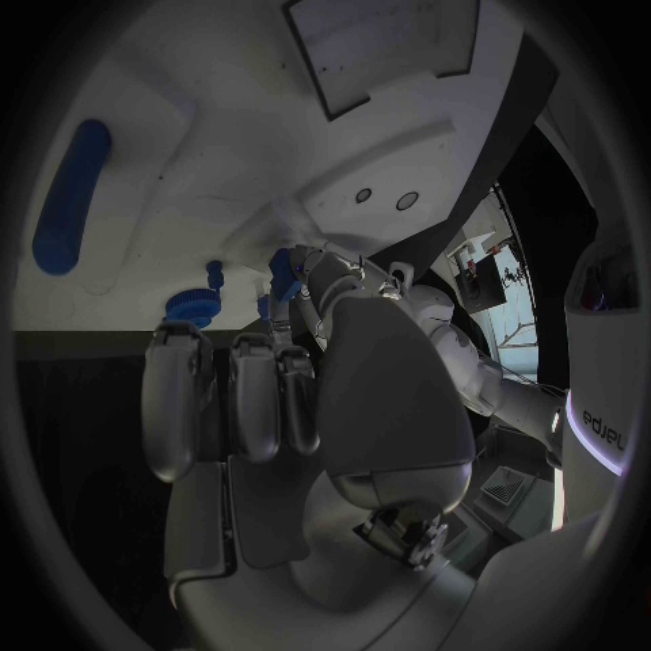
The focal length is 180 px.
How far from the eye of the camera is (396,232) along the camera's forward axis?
192mm

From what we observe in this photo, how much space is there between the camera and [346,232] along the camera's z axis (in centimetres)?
16.0

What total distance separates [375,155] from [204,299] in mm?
175

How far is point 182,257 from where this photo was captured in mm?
107

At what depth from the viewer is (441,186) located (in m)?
0.125

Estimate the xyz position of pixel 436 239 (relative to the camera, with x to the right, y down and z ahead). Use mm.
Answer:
(212, -124, 281)

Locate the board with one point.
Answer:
(205, 122)

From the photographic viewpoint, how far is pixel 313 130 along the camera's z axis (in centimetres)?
7.1

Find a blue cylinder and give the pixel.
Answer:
(71, 200)

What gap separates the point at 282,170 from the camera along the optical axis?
0.087 meters

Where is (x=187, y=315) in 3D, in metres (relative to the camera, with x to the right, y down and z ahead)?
(-0.135, -0.007, 0.158)

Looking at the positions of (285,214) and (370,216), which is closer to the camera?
(285,214)

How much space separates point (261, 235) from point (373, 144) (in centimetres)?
9.4

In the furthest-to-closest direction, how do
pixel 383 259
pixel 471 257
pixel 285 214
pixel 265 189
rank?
pixel 471 257, pixel 383 259, pixel 285 214, pixel 265 189

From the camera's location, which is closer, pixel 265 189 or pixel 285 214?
pixel 265 189

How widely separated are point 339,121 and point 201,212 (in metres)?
0.086

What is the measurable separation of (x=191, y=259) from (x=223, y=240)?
0.029 meters

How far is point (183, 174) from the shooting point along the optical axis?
0.061m

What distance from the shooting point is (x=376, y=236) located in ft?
0.614
